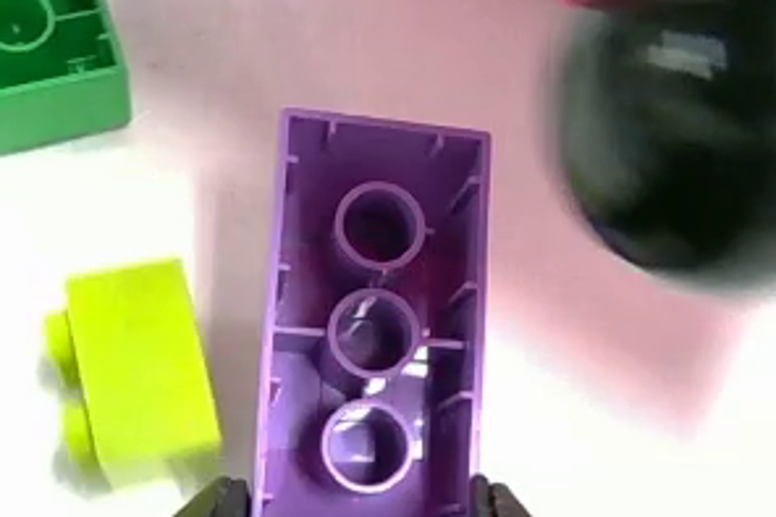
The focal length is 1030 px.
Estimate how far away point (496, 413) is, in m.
0.20
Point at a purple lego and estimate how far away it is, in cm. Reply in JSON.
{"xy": [378, 258], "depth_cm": 15.2}
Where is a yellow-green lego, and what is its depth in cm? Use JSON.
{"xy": [127, 352], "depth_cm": 16.2}
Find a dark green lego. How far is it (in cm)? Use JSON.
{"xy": [17, 24], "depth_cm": 18.7}
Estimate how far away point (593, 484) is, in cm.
20.5
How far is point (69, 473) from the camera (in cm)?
18.5
